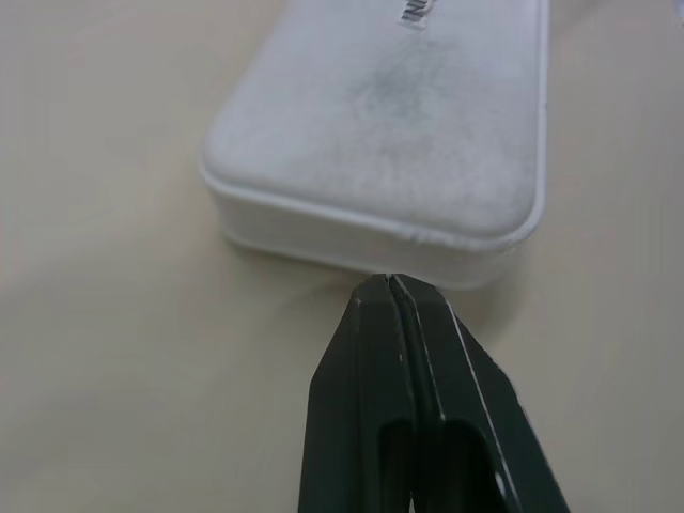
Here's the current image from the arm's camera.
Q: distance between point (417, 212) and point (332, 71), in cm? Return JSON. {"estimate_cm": 5.2}
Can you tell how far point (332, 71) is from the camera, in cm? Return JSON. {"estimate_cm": 12.1}
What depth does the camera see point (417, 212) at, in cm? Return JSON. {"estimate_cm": 10.0}
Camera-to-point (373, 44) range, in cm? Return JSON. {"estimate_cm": 12.6}
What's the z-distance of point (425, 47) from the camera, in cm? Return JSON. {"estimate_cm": 12.7}
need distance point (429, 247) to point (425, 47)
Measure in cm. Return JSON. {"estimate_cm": 6.6}
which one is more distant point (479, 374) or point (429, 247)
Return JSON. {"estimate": "point (429, 247)"}
